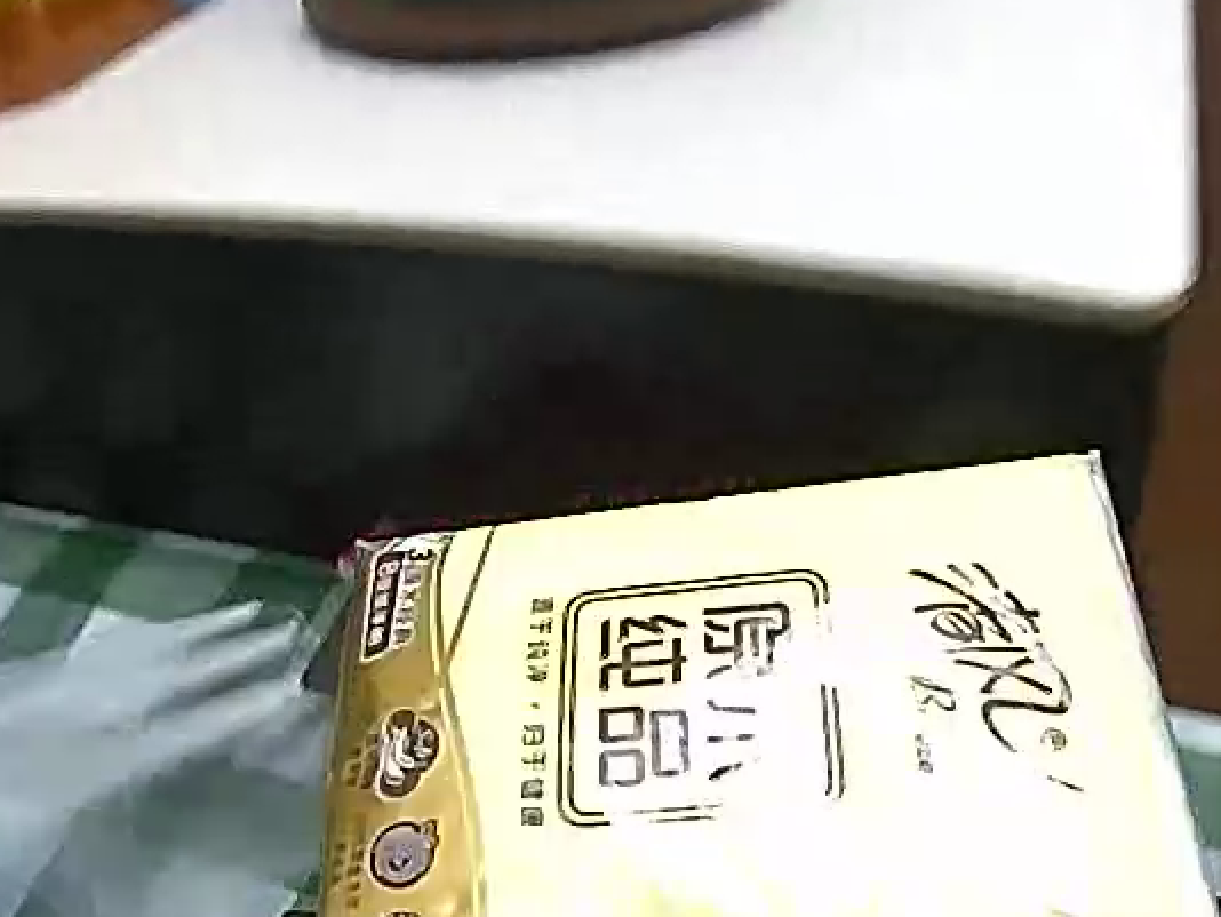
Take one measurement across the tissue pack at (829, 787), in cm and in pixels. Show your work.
Real size: about 6.9 cm
Edge pixels: (323, 851), (1170, 745)
Size in pixels = sqrt((1170 - 323)^2 + (851 - 745)^2) = 854 px
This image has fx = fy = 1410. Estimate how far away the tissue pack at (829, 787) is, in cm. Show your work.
Depth = focal length * real size / size in pixels = 1410 * 6.9 / 854 = 11.4 cm
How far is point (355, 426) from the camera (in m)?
0.312
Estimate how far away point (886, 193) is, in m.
0.275
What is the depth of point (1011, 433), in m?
0.269
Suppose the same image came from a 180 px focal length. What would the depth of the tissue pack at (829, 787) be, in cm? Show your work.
Depth = focal length * real size / size in pixels = 180 * 6.9 / 854 = 1.5 cm
